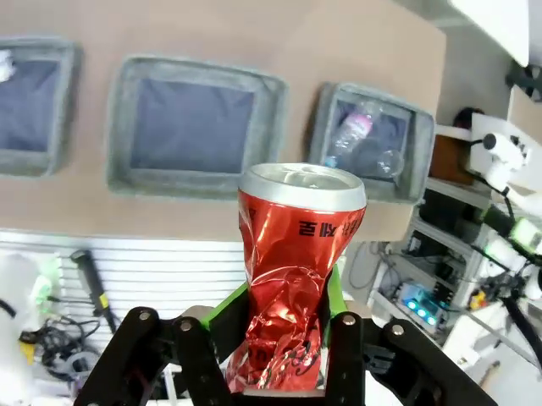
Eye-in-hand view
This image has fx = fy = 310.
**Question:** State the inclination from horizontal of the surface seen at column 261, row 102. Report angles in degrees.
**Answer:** 26

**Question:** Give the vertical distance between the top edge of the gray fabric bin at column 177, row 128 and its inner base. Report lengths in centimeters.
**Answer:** 6

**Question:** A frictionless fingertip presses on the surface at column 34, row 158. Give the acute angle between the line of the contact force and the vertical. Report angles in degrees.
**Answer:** 29

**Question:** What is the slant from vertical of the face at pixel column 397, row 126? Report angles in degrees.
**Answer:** 84

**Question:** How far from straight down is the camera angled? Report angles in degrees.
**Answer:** 27

